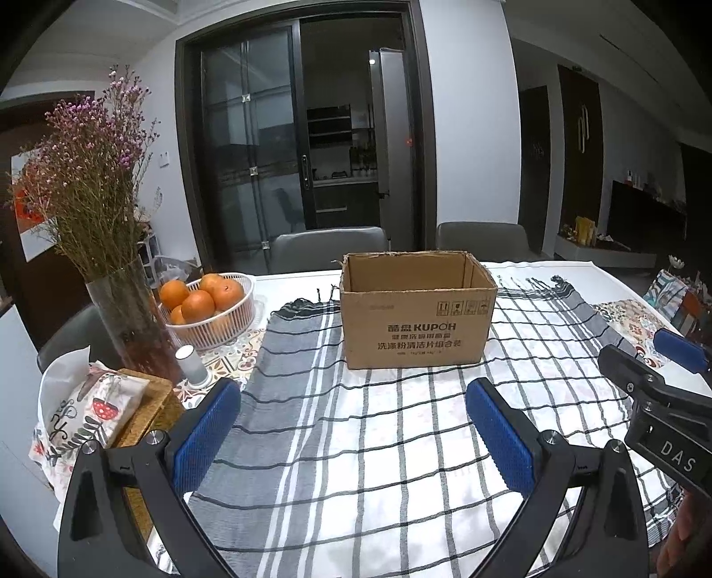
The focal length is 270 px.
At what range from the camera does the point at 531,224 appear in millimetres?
2596

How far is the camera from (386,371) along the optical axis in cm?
43.7

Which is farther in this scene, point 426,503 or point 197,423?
point 426,503

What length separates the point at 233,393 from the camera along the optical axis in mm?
102

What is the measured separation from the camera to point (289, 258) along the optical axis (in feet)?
2.732

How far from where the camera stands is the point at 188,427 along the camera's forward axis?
7.2cm

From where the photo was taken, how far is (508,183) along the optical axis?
1.398m

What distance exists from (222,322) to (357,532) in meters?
0.449

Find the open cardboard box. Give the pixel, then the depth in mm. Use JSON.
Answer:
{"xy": [418, 320], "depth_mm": 384}

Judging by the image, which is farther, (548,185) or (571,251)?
(548,185)

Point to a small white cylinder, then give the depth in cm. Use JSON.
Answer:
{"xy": [189, 365], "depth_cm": 39.9}

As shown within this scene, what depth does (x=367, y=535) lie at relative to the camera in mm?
213

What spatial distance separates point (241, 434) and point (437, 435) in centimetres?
27.3

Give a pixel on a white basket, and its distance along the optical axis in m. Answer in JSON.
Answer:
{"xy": [214, 311], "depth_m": 0.512}

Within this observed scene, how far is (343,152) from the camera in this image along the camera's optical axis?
129.44 inches

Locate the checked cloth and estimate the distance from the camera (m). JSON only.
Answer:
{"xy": [401, 445], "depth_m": 0.316}

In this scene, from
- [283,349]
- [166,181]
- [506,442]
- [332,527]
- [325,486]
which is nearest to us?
[506,442]

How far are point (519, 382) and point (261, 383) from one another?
427mm

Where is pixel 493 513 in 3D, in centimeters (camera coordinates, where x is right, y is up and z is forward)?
(15.8, -23.8, 20.8)

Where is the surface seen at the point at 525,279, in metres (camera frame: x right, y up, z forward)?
(0.508, 0.068, 0.689)

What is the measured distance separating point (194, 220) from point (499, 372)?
182.2cm
